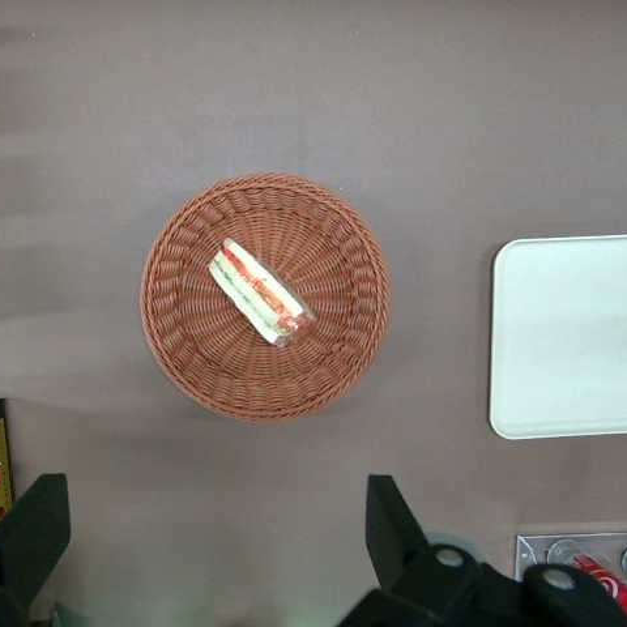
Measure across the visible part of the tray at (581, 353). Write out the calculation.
Actual span ≈ 25.6 cm
Opposite edges: (581, 237), (581, 435)
Span in pixels = 435 − 237 = 198 px
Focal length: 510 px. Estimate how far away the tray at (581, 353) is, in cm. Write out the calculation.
Depth = focal length × actual span / span in pixels = 510 × 25.6 / 198 = 65.9 cm
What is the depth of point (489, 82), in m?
0.59
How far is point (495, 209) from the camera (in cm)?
60.9
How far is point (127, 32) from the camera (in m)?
0.57
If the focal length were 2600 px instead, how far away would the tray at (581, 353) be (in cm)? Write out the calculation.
Depth = focal length × actual span / span in pixels = 2600 × 25.6 / 198 = 336.2 cm
